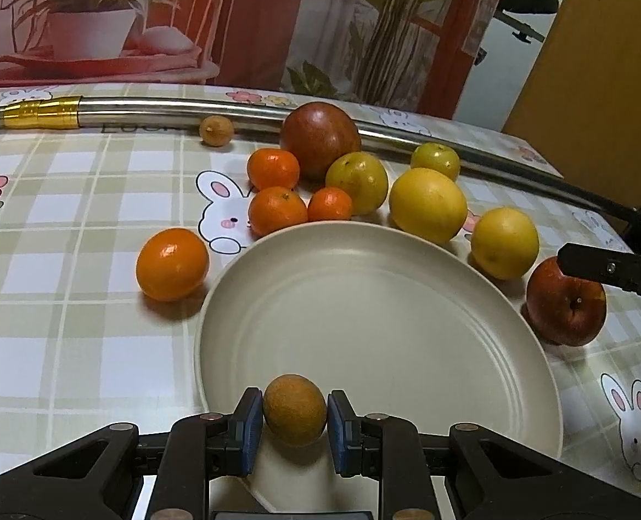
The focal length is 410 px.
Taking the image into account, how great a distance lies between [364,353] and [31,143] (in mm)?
316

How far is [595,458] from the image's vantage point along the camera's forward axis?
0.656ft

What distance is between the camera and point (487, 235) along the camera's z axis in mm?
280

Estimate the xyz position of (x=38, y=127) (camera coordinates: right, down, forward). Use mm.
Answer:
(-250, -128, 294)

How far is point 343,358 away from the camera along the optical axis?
20.2 centimetres

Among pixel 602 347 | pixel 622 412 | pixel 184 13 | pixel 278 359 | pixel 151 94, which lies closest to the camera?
pixel 278 359

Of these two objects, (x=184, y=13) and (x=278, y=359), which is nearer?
(x=278, y=359)

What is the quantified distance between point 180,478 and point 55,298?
0.532ft

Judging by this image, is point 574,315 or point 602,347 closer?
point 574,315

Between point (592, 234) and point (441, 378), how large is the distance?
1.268ft

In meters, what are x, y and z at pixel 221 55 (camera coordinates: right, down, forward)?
(-0.154, -0.340, 0.601)

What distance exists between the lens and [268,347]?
19.3 cm

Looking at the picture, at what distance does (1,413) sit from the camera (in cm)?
13.0

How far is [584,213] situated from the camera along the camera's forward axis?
0.490 m

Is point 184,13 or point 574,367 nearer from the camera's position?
point 574,367

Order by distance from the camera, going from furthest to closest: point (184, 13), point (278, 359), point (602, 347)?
point (184, 13) > point (602, 347) > point (278, 359)

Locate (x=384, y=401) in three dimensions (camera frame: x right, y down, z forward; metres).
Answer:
(0.032, 0.069, 0.190)

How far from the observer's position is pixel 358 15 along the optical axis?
614 millimetres

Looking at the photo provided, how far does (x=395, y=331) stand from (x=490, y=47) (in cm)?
108.1

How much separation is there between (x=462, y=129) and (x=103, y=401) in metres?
0.587

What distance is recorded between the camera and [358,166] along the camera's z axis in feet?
0.930

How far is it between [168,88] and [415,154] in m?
0.280

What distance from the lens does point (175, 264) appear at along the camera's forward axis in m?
0.187
